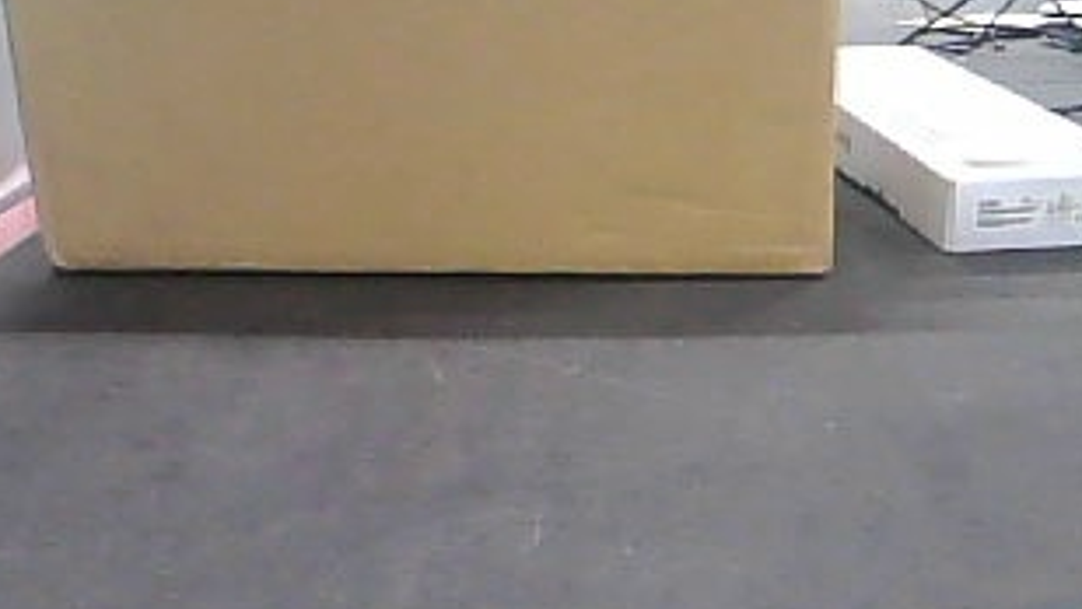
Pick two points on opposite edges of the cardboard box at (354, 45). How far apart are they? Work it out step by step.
Physical span ~ 44.6 cm
Opposite edges: (12, 45), (831, 45)
Span in the image = 831 - 12 = 819 px
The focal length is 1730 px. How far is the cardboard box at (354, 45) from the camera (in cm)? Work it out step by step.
Distance from the camera = focal length * physical span / span in the image = 1730 * 44.6 / 819 = 94.2 cm
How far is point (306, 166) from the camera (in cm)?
97.7
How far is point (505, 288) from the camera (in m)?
0.978
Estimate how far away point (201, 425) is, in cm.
76.6
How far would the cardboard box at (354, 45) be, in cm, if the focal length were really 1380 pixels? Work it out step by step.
Distance from the camera = focal length * physical span / span in the image = 1380 * 44.6 / 819 = 75.2 cm
